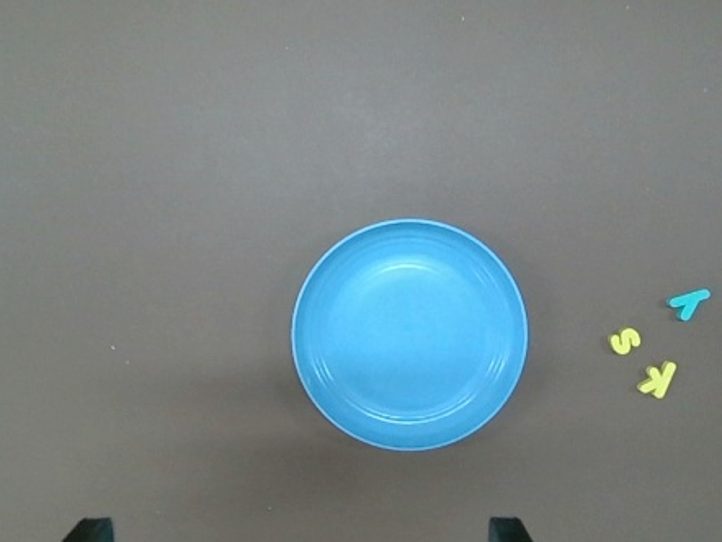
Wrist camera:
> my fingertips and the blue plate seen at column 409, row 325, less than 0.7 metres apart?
yes
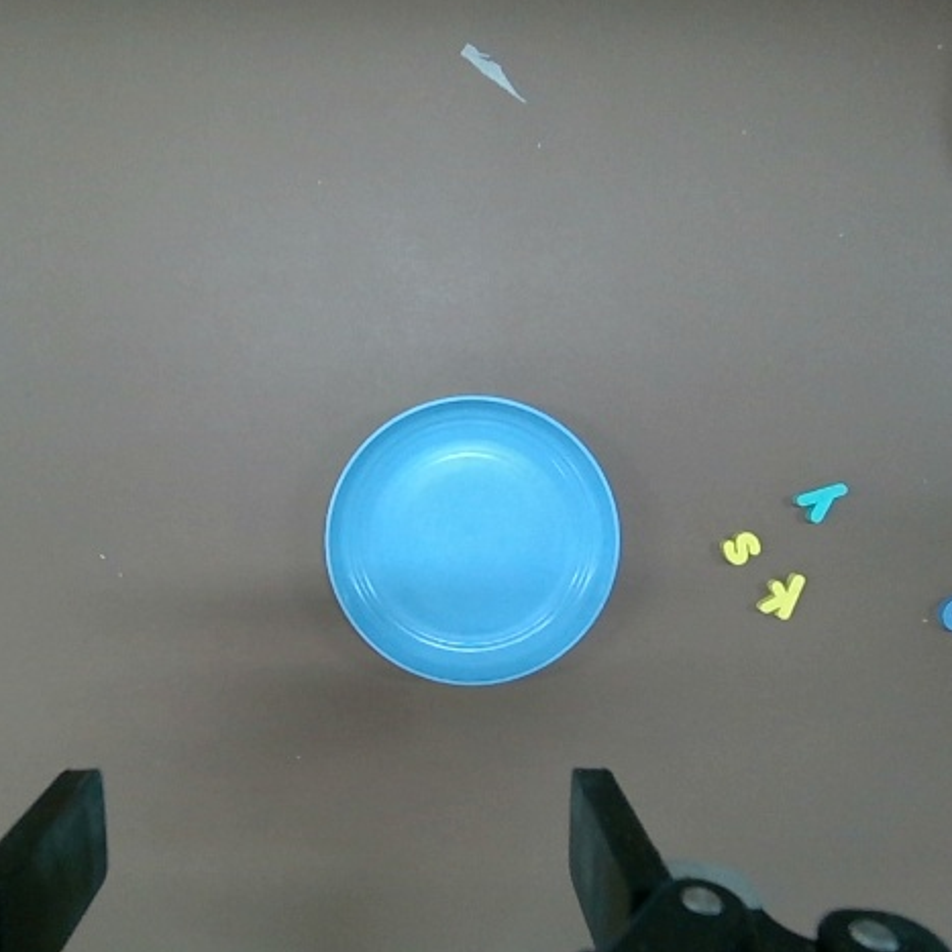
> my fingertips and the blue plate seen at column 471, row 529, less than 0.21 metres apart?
no
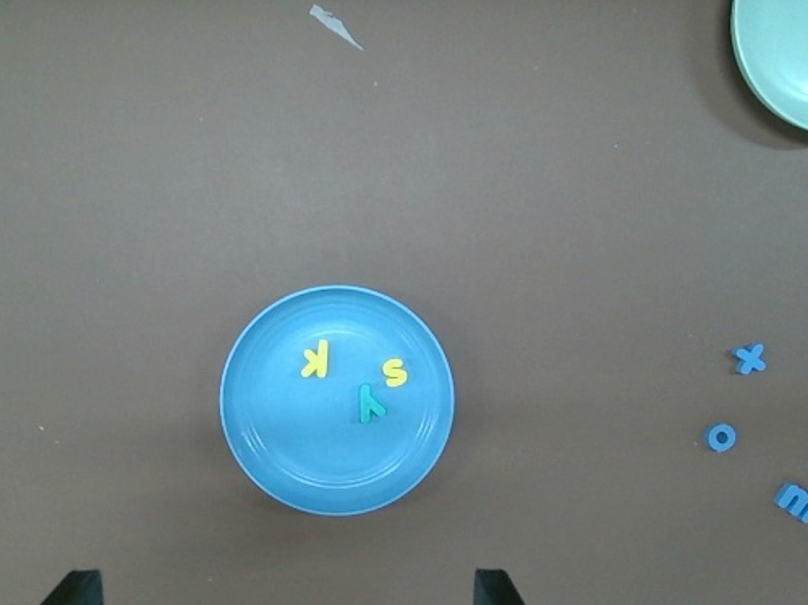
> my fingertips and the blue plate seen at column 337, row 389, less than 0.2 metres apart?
no
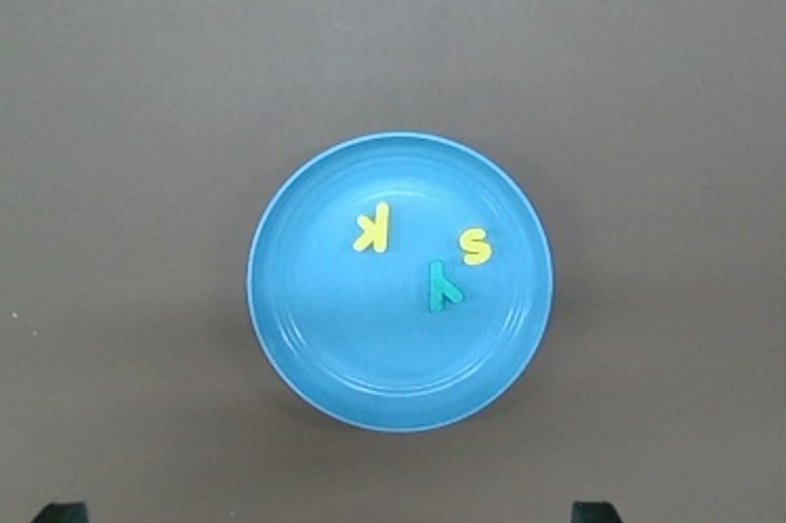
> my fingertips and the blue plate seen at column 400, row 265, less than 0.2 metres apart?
no
